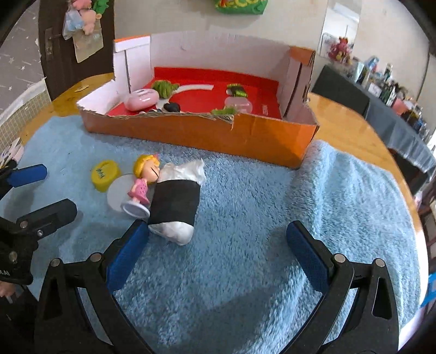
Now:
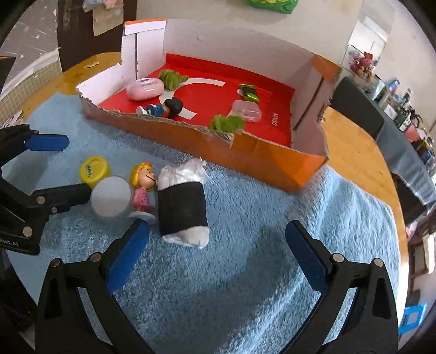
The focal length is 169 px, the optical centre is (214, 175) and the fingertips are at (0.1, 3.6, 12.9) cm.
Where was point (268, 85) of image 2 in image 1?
[253, 81]
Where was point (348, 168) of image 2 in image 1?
[342, 144]
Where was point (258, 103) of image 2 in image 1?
[247, 97]
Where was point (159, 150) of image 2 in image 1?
[165, 149]
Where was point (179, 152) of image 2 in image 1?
[184, 147]
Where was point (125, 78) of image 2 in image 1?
[120, 94]
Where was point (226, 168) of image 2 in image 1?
[230, 154]
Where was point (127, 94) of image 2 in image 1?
[125, 106]
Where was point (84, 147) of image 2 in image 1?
[91, 156]
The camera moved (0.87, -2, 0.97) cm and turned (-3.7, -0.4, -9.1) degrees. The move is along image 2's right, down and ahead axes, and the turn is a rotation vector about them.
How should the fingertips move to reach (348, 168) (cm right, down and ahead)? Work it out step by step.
In image 1: (342, 144)
Lens distortion: too large to triangulate
Estimated depth ≈ 17.6 cm
Right of the camera ≈ 18.2 cm
Down from the camera ≈ -0.9 cm
Offset = (right, down, depth) - fingertips = (18.2, -0.9, 17.6) - (0.1, 3.6, 12.9) = (18.1, -4.5, 4.7) cm
Between the fingers? no
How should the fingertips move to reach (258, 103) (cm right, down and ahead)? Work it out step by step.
In image 1: (247, 97)
Lens distortion: small
Without the rotation = (247, 97) rotated by (3.7, 0.4, 9.1) degrees = (263, 90)
Parallax in y = 90 - 103 = -13 px
Pixels from centre = 90 - 175 = -85 px
Depth = (focal length · move down - pixels from centre · move ahead) / parallax = (169 · (-2) - (-85) · 0.97) / (-13) = (-338 - (-82.45)) / (-13) = -255.55 / (-13) = 19.7 cm
Right of the camera ≈ 5.6 cm
Down from the camera ≈ -9.3 cm
Offset = (right, down, depth) - fingertips = (5.6, -9.3, 19.7) - (0.1, 3.6, 12.9) = (5.5, -12.9, 6.8) cm
Between the fingers? no
